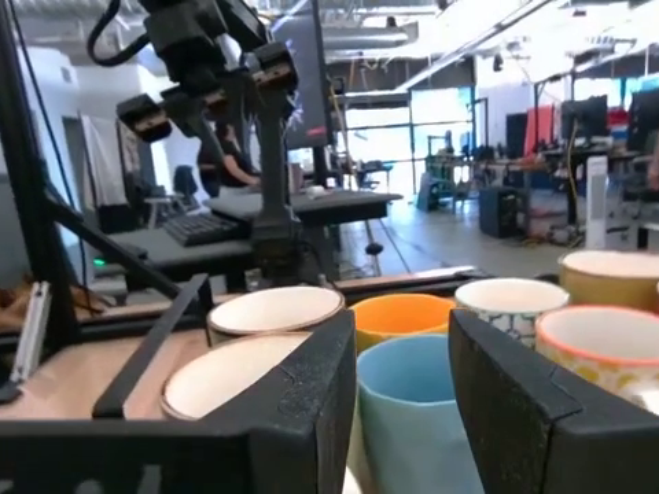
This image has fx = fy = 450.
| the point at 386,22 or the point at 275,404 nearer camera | point at 275,404 |
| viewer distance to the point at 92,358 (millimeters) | 687 |
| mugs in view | true |
